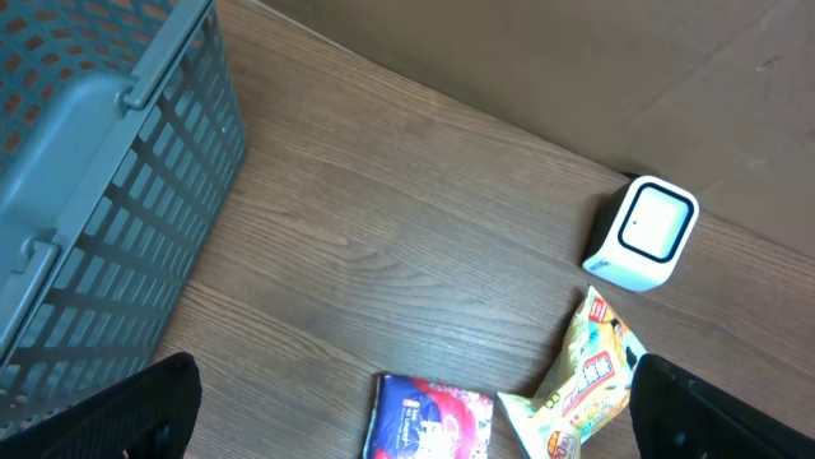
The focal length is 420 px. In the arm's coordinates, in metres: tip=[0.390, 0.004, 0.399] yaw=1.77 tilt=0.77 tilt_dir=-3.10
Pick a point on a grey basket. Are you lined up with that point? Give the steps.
Grey basket: pixel (122, 125)
Going straight down, the gripper lands at: (353, 362)
Offset right in the image ≈ -0.157 m
Offset up in the image ≈ 0.139 m
Image right, in the arm's axes = (cos(yaw), sin(yaw)) = (cos(1.77), sin(1.77)) = (-0.198, 0.980)
Image up, in the arm's axes = (-sin(yaw), cos(yaw)) = (-0.980, -0.198)
Move = offset right × image right + offset up × image up = -0.157 × (-0.198, 0.980) + 0.139 × (-0.980, -0.198) = (-0.105, -0.181) m
Goal = tip + move = (0.390, 0.004) + (-0.105, -0.181) = (0.285, -0.177) m
Distance to move = √((-0.105)² + (-0.181)²) = 0.209 m
Lined up (within 0.02 m)? 0.209 ≥ 0.02, so no
